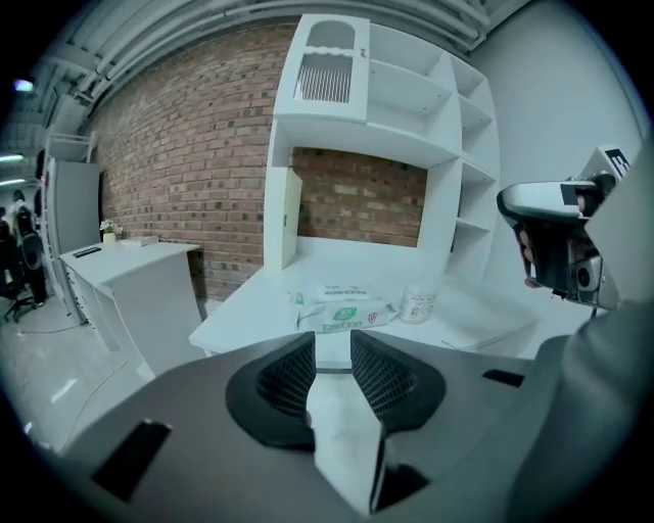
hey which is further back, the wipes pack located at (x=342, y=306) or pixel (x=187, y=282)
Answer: pixel (x=187, y=282)
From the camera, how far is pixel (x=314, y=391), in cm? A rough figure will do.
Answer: 27 centimetres
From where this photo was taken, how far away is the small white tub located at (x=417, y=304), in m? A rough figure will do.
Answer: 0.25 metres
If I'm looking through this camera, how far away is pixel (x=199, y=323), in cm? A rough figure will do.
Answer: 77 centimetres
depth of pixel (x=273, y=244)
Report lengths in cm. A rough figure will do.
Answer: 47 centimetres
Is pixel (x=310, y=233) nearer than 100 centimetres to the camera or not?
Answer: yes
